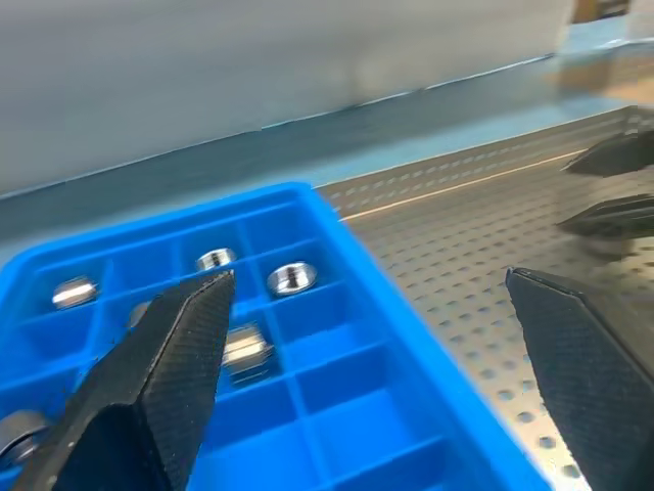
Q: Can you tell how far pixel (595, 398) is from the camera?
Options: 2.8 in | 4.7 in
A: 2.8 in
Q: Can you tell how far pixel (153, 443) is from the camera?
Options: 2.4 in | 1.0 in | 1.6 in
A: 2.4 in
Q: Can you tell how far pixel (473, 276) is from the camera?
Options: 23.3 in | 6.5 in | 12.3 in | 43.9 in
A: 12.3 in
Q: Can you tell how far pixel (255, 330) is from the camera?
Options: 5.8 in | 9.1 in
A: 9.1 in
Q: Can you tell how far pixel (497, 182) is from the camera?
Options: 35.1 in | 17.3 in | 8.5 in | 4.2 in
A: 17.3 in
